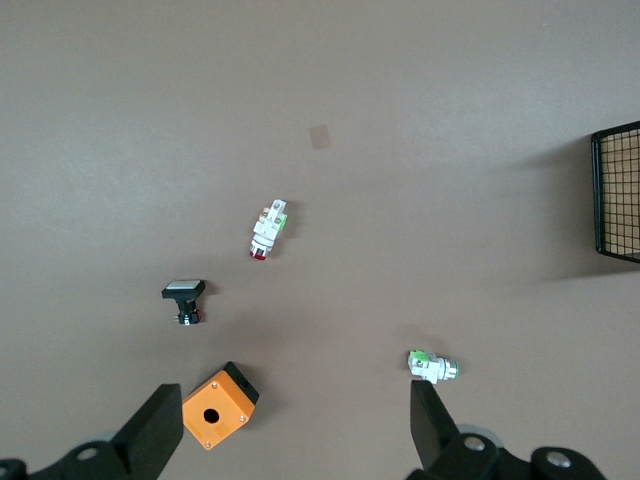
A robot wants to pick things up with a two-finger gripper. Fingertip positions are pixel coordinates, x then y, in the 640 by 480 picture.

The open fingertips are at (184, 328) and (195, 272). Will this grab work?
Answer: Yes

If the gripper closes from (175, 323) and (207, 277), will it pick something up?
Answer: Yes

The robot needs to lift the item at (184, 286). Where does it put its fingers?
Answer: [[167, 301], [210, 292]]

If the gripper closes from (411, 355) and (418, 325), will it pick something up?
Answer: No

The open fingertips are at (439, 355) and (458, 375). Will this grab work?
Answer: No

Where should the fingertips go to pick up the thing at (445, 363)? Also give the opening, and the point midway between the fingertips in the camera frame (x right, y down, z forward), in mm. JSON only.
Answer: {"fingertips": [[427, 377], [435, 347]], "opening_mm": 45, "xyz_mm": [150, 164, 536]}

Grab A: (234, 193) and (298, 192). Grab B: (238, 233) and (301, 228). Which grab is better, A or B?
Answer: B

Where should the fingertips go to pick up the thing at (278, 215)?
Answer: [[252, 220], [286, 237]]

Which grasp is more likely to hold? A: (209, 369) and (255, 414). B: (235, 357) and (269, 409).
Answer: A

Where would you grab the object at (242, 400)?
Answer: [[206, 371], [253, 415]]

